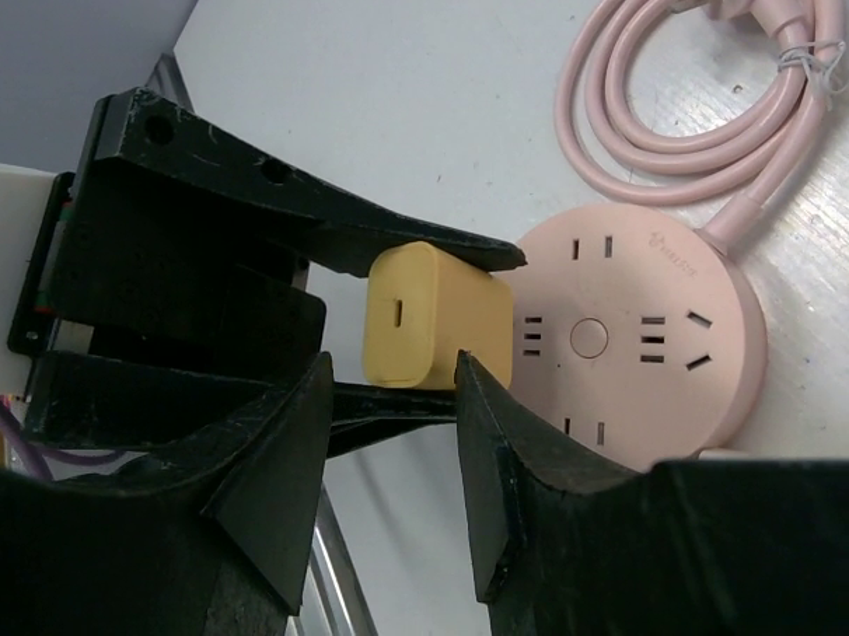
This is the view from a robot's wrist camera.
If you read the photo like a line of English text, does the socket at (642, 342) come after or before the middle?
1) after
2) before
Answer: 1
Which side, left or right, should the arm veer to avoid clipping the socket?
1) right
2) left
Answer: 2
